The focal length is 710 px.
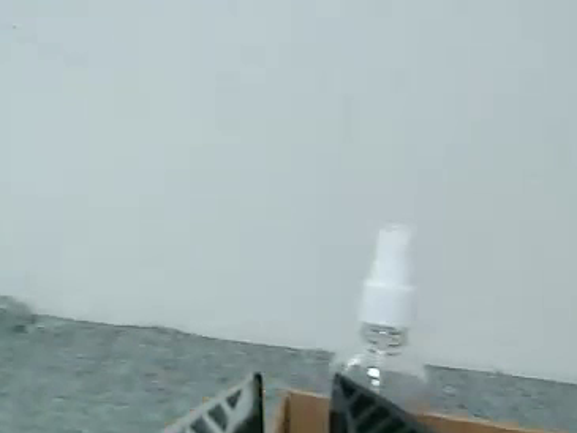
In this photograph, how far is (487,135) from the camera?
0.449 m

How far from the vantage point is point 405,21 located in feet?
1.423

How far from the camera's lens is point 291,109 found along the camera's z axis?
453mm

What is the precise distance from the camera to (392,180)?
1.515 feet

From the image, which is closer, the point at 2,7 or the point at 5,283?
the point at 2,7

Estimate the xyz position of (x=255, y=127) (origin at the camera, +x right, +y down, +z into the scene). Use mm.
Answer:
(-21, -56, 457)

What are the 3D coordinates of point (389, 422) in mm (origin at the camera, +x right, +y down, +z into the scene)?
(16, 33, 113)

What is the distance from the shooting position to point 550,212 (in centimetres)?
46.0

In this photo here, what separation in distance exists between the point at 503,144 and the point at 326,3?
14.0 centimetres

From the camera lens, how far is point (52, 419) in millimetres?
389

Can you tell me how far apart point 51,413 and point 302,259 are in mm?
182

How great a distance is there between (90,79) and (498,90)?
0.251 metres

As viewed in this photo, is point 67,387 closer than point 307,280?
Yes

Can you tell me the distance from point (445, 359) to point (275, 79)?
22.5cm

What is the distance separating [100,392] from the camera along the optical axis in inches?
16.49

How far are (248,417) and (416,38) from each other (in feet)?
1.179

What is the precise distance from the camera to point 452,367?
497mm

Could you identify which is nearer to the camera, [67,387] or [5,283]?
[67,387]

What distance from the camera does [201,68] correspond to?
44.9cm

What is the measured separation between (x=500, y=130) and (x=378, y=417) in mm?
363

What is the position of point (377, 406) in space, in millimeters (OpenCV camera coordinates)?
(15, 32, 118)
